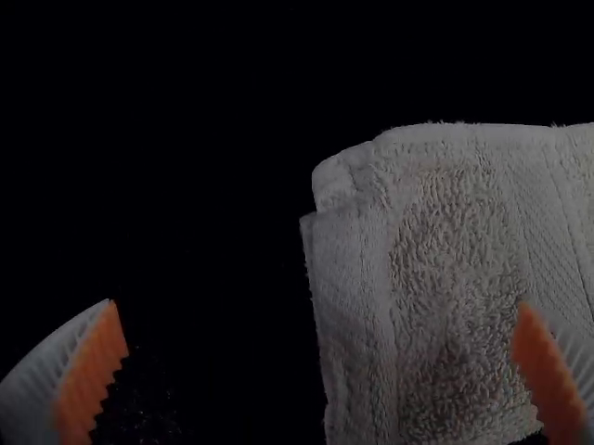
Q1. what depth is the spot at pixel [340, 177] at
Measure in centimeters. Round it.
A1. 17 cm.

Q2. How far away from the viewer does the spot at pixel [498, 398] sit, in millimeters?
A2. 145 mm.

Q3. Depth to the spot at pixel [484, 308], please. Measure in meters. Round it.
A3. 0.15 m.

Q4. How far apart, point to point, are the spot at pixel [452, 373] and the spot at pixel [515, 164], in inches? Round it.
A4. 3 in.

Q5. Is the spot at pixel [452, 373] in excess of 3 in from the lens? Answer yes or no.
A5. Yes.

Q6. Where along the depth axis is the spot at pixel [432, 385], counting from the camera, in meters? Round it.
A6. 0.15 m.

